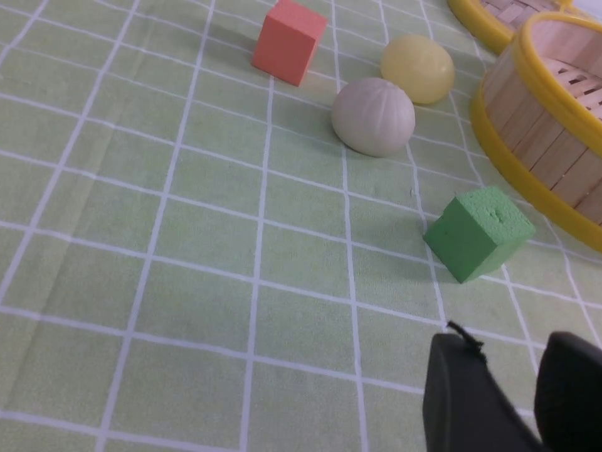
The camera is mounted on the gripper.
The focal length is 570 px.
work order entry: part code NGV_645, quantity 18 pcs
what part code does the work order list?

NGV_645

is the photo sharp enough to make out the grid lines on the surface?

yes, the pale grid lines are easy to see, though the image is a bit soft.

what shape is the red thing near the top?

it's a block shape, like a cube with flat sides.

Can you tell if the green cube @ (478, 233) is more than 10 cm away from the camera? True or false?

true

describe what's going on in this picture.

a few small colored objects, including red and green blocks and two rounded lumps, sit on a greenish surface marked with a pale grid. part of a round, basket-like container with a yellow rim is at the right, and dark gripper fingers poke in at the bottom right corner.

